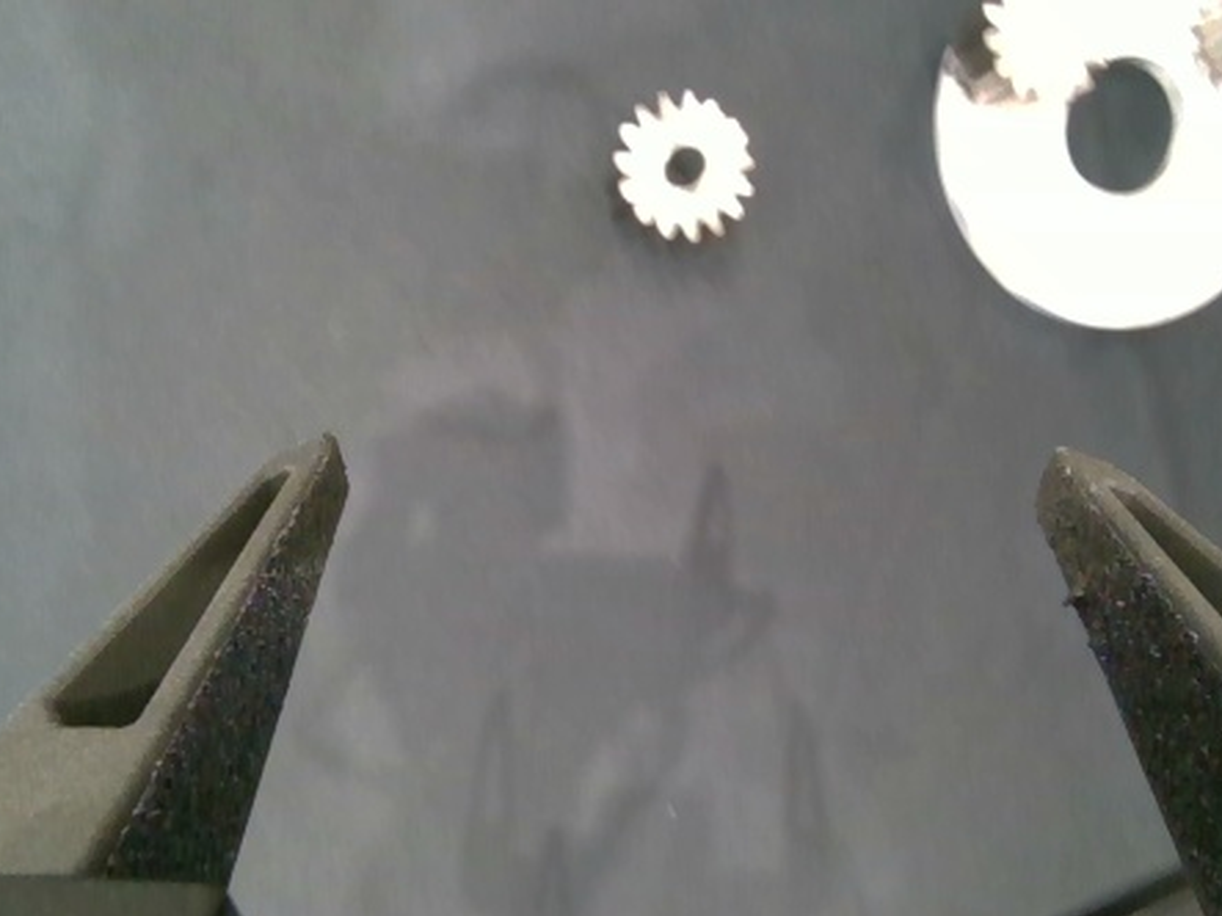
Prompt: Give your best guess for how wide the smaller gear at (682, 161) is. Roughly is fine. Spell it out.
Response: four centimetres

